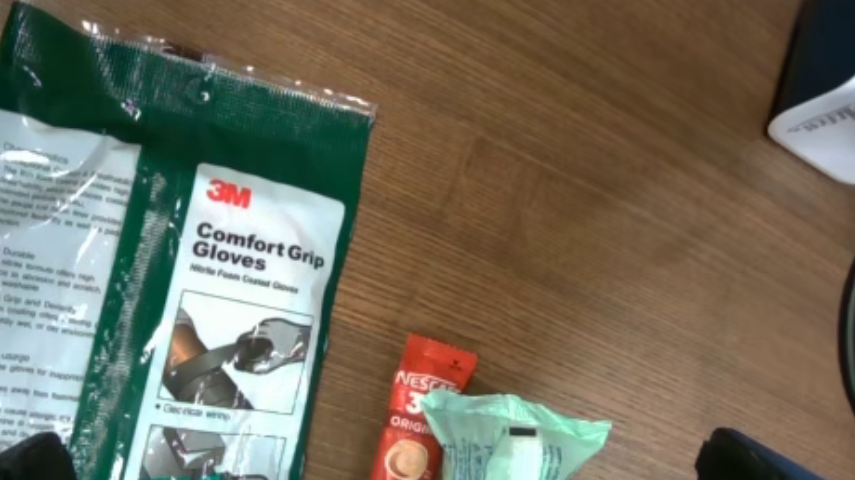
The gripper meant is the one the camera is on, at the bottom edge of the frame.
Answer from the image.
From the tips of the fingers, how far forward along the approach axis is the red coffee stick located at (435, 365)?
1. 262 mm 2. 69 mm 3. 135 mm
3
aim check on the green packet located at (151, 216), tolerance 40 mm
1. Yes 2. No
2
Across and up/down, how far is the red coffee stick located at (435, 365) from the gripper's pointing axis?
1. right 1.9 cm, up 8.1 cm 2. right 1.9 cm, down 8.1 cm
2
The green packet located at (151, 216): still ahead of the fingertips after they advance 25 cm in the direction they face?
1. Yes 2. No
2
